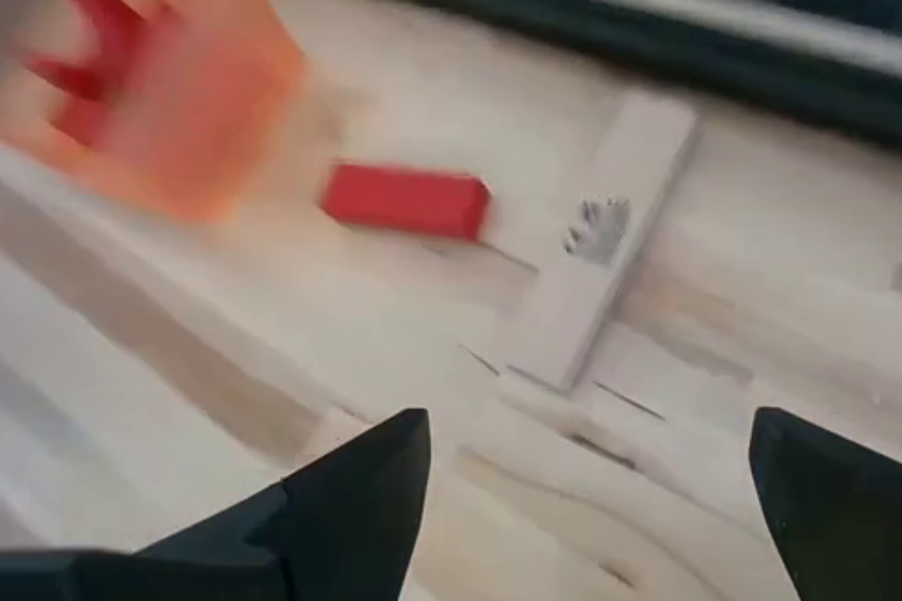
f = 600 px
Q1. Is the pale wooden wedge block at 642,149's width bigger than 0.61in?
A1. yes

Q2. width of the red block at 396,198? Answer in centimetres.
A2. 2.8

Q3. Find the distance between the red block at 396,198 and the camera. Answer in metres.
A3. 0.264

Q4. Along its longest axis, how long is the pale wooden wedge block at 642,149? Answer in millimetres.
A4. 127

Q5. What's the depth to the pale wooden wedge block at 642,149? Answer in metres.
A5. 0.241

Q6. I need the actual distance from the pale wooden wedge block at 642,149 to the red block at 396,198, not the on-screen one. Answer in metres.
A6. 0.108

